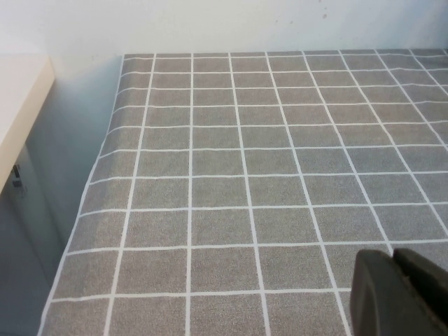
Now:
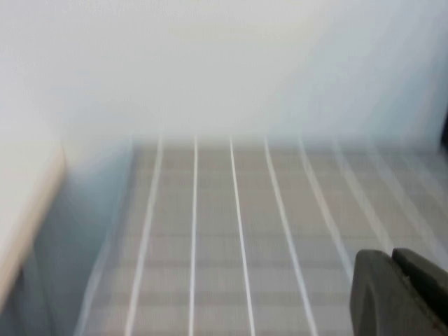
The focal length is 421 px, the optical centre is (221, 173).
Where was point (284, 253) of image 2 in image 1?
[285, 154]
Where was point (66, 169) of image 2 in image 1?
[55, 79]
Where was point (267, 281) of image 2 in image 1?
[268, 182]
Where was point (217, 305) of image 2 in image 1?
[218, 206]
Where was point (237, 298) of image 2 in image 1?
[238, 199]
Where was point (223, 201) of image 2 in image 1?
[221, 104]
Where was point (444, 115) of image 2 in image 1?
out of view
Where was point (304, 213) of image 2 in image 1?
[306, 113]
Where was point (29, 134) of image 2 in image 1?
[11, 42]
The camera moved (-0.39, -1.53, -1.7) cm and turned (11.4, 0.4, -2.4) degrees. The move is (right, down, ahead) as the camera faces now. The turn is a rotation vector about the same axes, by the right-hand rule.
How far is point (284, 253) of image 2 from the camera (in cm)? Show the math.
In image 1: (285, 154)
Lens distortion: small
With the camera's turn undone = (285, 154) rotated by (-11.4, -0.4, 2.4) degrees = (282, 241)
Shift in y = 241 - 253 = -12 px
Pixels from centre = 241 - 173 = 68 px
Depth = (focal length · move down - pixels from centre · move ahead) / shift = (421 · (-1.53) - 68 · (-1.7)) / (-12) = (-644.13 - (-115.6)) / (-12) = -528.53 / (-12) = 44.0 cm
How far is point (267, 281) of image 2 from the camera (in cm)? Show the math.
In image 1: (268, 182)
Lens distortion: small
With the camera's turn undone = (268, 182) rotated by (-11.4, -0.4, 2.4) degrees = (264, 269)
Shift in y = 269 - 281 = -12 px
Pixels from centre = 269 - 173 = 96 px
Depth = (focal length · move down - pixels from centre · move ahead) / shift = (421 · (-1.53) - 96 · (-1.7)) / (-12) = (-644.13 - (-163.2)) / (-12) = -480.93 / (-12) = 40.1 cm
